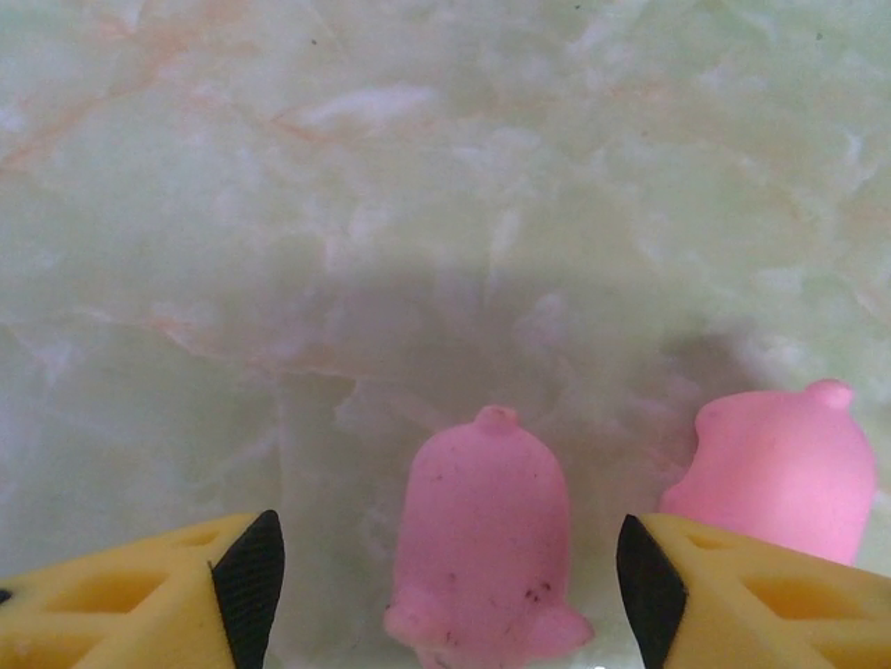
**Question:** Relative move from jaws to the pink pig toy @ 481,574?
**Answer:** right: 0.005 m, down: 0.003 m, back: 0.012 m

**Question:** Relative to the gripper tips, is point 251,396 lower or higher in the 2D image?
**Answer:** higher

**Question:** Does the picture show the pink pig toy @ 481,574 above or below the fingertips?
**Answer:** below

